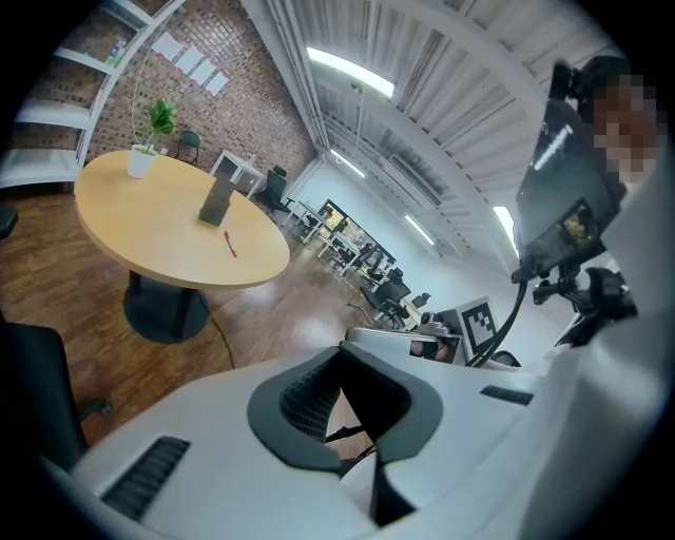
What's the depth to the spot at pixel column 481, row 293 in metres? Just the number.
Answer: 2.80
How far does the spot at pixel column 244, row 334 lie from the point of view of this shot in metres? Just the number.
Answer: 0.99
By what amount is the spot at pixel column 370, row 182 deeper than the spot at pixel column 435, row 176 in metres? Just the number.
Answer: 1.85
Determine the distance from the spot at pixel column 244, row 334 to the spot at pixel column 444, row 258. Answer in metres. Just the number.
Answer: 5.16
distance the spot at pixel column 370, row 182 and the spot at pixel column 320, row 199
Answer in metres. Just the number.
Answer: 1.61
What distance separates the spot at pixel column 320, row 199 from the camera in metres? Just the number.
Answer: 4.67
